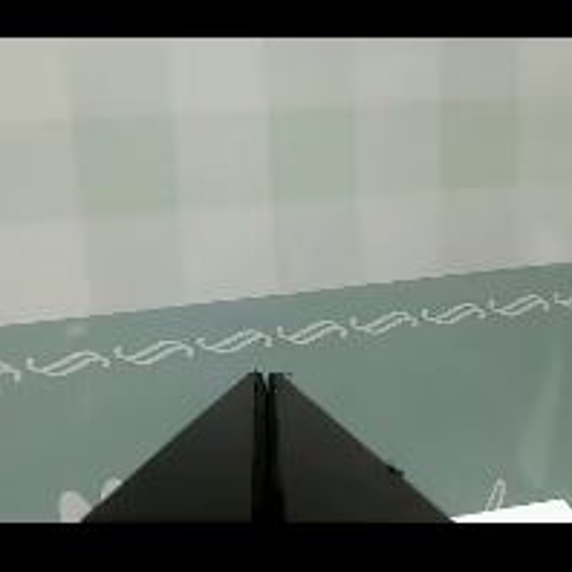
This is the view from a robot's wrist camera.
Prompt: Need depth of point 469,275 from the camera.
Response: Estimated at 32.7 cm.

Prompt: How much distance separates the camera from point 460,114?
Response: Estimated at 31.3 cm.

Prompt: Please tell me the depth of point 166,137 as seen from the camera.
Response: Looks like 27.9 cm.

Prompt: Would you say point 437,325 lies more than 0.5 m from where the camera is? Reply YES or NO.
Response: NO

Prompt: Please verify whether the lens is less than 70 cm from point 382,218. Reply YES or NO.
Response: YES

